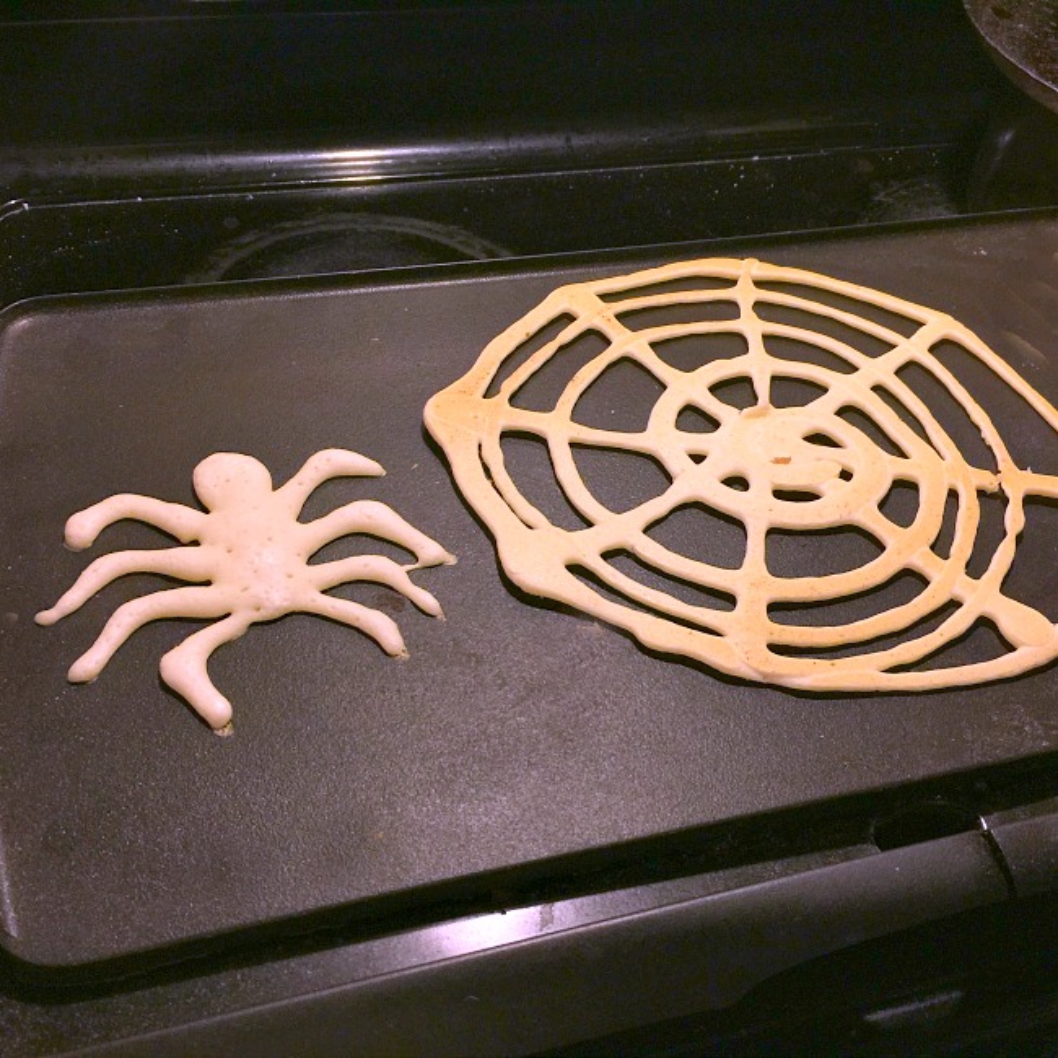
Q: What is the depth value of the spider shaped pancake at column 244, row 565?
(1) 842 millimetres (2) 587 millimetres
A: 2
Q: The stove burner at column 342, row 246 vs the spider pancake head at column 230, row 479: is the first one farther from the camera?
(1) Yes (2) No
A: 1
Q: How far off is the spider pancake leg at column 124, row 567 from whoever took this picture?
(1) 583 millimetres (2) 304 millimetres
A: 1
